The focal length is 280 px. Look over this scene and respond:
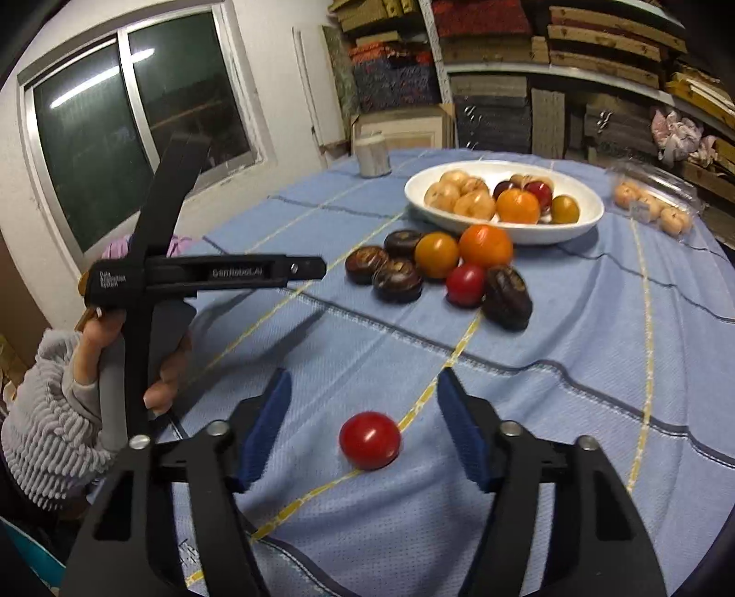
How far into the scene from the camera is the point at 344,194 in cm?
47.2

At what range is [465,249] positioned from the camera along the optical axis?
21.4 cm

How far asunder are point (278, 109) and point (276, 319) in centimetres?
147.7

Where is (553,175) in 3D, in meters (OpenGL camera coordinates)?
(0.285, 0.190, -0.322)

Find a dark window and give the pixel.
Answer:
(138, 120)

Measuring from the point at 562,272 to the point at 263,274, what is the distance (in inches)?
9.66

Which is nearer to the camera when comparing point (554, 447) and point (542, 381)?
point (554, 447)

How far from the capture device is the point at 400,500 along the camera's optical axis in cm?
11.3

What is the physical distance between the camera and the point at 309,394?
0.582 feet

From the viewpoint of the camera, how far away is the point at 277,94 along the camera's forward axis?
1.161 m

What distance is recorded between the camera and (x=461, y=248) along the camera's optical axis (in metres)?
0.217

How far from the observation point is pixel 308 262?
200 millimetres

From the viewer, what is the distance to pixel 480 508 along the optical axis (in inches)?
3.93

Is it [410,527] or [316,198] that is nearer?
[410,527]

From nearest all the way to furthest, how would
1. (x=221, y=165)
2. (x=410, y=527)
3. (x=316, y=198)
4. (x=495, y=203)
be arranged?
(x=410, y=527) → (x=495, y=203) → (x=316, y=198) → (x=221, y=165)

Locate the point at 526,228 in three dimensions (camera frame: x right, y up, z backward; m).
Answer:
(0.141, 0.064, -0.208)

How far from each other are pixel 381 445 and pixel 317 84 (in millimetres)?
1778

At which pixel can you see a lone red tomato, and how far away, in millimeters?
(370, 440), 122 millimeters

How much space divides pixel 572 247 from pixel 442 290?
16.4 centimetres
